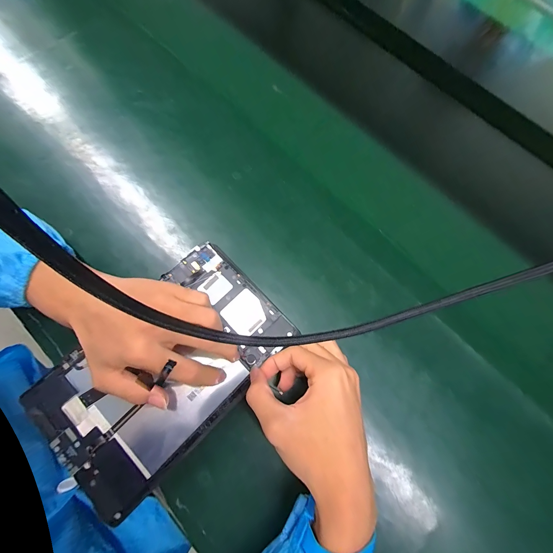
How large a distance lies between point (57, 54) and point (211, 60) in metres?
0.24

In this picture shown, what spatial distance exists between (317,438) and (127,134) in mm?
453

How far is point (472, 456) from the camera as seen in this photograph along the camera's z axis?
309 mm

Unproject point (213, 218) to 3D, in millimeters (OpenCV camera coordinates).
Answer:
(-85, -79, 366)

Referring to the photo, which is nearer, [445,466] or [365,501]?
[365,501]

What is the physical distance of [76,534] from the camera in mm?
275

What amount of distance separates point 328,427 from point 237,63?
53.8cm

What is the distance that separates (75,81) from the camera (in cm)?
42.3

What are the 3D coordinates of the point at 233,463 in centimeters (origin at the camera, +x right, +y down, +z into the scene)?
(-4.5, 19.5, 28.3)

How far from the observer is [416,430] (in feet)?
1.01

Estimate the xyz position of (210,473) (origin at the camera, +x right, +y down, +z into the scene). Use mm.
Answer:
(-67, 202, 279)

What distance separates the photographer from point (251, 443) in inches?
11.28

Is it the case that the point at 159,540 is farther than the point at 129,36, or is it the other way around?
the point at 129,36

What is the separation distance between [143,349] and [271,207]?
0.24 metres

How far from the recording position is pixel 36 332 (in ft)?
1.01

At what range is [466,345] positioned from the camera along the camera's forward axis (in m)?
0.33

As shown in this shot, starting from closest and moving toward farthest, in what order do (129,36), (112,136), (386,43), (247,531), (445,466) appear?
(247,531) → (445,466) → (112,136) → (129,36) → (386,43)

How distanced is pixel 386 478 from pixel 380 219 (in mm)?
312

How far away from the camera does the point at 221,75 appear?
0.44 meters

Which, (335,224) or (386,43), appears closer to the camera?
(335,224)

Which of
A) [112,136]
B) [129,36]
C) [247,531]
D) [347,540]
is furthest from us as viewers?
[129,36]

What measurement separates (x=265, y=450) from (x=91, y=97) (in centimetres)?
54.1

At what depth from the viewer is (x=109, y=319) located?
239 millimetres
